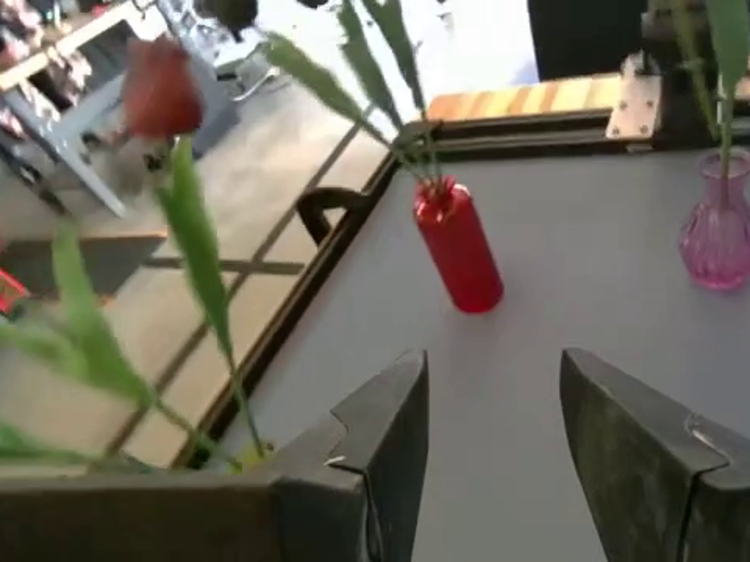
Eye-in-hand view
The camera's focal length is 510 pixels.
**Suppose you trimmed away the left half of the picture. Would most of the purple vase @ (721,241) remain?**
Yes

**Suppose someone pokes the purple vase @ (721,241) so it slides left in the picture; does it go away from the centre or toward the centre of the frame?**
Toward the centre

